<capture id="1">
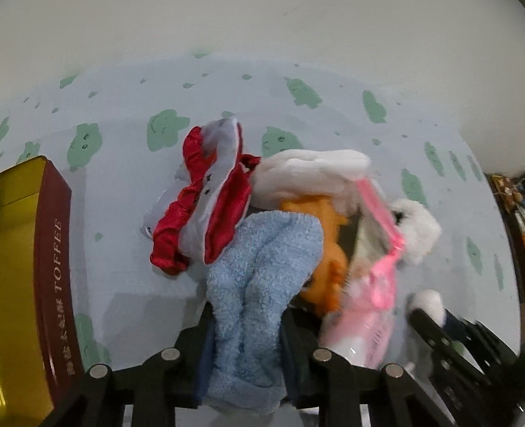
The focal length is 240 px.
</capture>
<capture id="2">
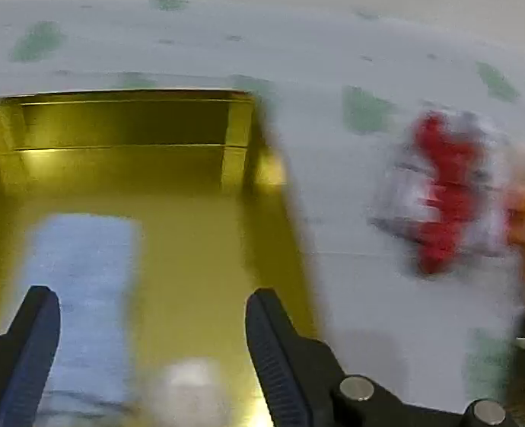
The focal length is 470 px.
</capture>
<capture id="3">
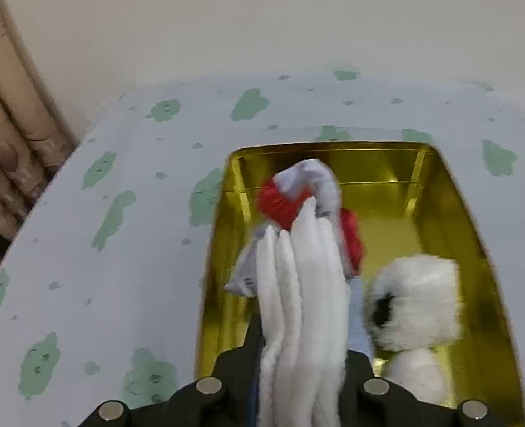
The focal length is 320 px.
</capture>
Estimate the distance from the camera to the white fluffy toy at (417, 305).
16.4 centimetres
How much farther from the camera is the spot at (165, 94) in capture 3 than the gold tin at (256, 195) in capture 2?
18.2 centimetres
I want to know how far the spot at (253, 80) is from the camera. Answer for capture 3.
44.7 centimetres
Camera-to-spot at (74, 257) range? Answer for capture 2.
21.3 centimetres
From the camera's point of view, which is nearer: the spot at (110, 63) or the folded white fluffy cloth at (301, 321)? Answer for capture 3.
The folded white fluffy cloth at (301, 321)
